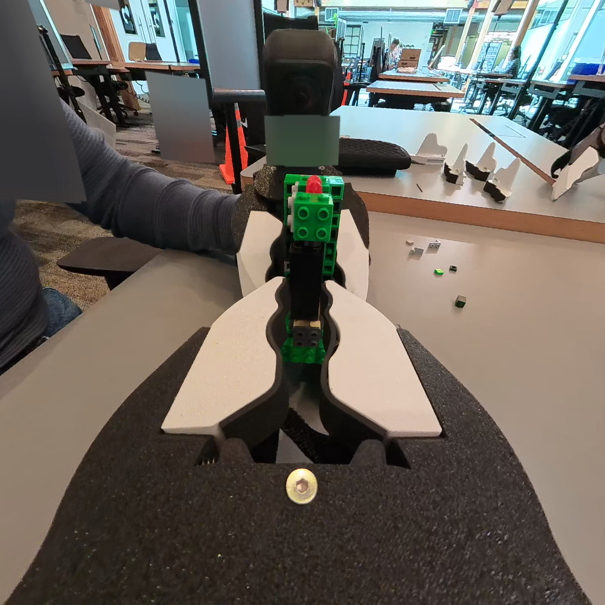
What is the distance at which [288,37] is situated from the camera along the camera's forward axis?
0.15m

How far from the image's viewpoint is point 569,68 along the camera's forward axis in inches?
169.48

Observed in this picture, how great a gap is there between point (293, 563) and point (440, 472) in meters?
0.03

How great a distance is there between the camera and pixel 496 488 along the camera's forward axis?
0.172ft

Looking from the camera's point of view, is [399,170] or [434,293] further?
[399,170]

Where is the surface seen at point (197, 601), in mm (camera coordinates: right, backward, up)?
(-15, -37, -42)

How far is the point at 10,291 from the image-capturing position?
26.7cm

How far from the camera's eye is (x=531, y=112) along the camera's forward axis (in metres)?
3.94

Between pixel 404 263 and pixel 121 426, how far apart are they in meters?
0.34

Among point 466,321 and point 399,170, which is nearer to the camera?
point 466,321

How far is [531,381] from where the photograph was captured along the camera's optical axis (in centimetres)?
22.1

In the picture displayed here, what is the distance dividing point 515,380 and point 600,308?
17.7 cm

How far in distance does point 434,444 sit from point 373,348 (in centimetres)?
3.2

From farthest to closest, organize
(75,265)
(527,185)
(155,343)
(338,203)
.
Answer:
(527,185), (75,265), (155,343), (338,203)

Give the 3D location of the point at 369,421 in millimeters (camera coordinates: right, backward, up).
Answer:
(16, -64, -29)

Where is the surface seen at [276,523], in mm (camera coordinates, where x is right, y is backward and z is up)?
(-4, -45, -37)

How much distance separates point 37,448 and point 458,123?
140.9 centimetres

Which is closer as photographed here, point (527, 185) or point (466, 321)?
point (466, 321)

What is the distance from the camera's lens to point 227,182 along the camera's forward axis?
2.40 m

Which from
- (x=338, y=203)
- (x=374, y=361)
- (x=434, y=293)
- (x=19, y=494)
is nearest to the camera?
(x=374, y=361)

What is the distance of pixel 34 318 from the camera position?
0.949 feet

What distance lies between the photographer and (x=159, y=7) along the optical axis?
4.56 m

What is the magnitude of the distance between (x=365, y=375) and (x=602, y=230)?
54.5 cm
